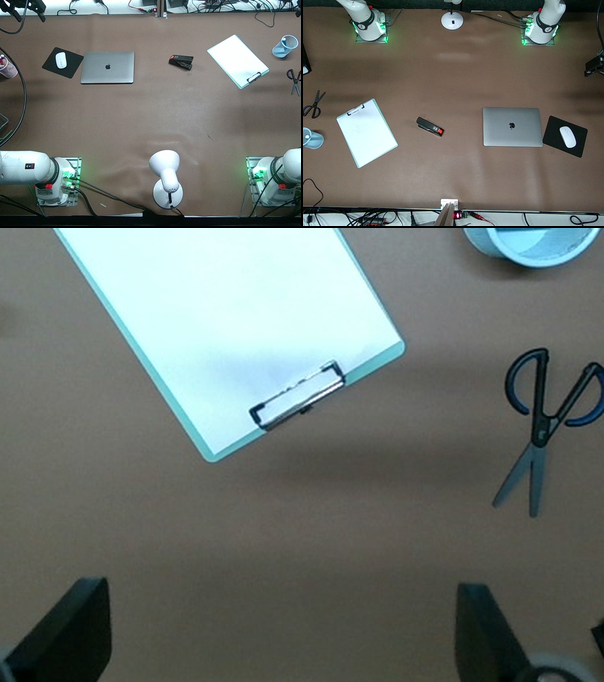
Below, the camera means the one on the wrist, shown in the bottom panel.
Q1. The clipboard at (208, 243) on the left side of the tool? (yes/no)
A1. Yes

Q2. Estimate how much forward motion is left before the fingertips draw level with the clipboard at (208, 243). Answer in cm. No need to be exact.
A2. About 39 centimeters along the axis.

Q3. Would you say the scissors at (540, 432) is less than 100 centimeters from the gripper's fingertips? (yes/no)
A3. Yes

